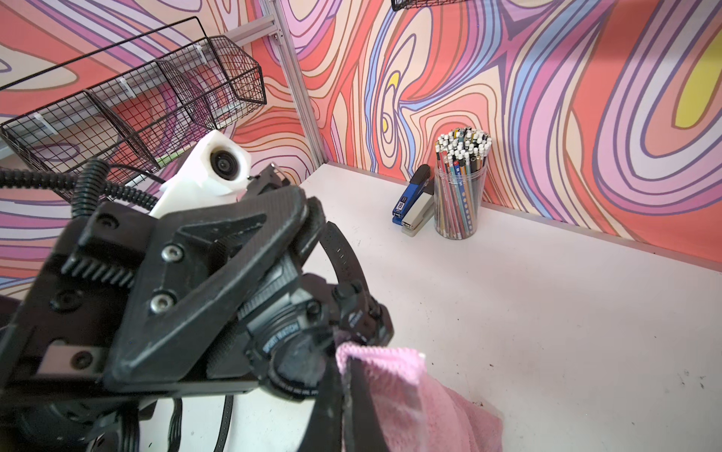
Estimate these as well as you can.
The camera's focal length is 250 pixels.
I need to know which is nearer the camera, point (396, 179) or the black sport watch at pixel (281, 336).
The black sport watch at pixel (281, 336) is nearer.
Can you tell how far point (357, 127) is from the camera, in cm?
70.6 cm.
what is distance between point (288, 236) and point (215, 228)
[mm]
Just about 43 mm.
